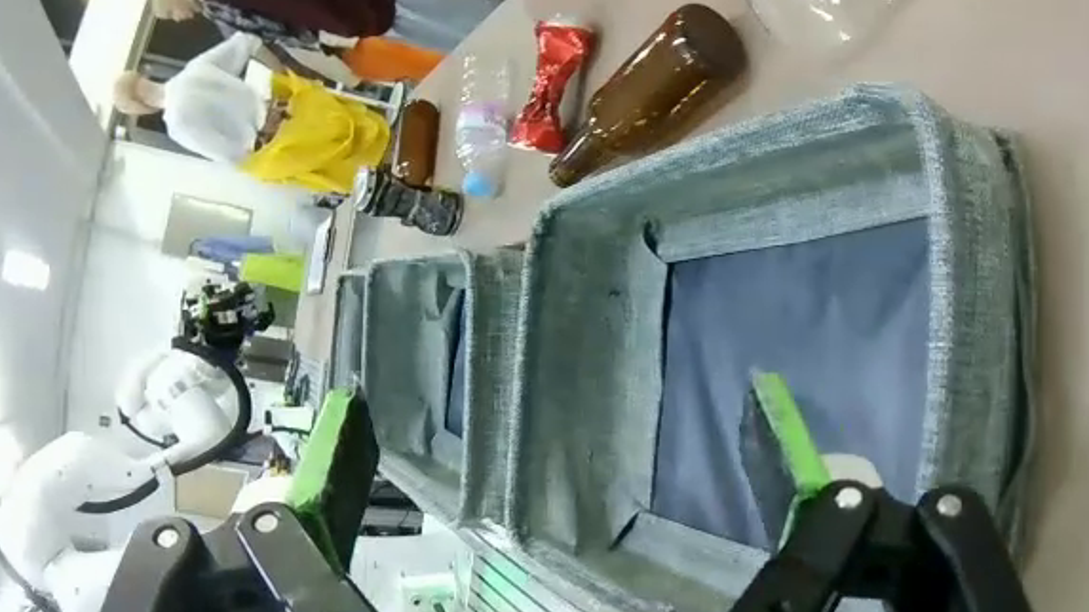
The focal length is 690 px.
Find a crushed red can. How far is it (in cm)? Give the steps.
Location: (563, 42)
Edges: (537, 150), (569, 21)
Span in pixels = sqrt((569 - 537)**2 + (150 - 21)**2) = 133 px
Actual span ~ 11.6 cm
Distance = focal length * actual span / span in pixels = 690 * 11.6 / 133 = 60.2 cm
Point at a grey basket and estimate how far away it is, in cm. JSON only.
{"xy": [871, 156], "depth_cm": 27.3}
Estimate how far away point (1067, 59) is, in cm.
21.4
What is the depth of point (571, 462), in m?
0.426
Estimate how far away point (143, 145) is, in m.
5.180
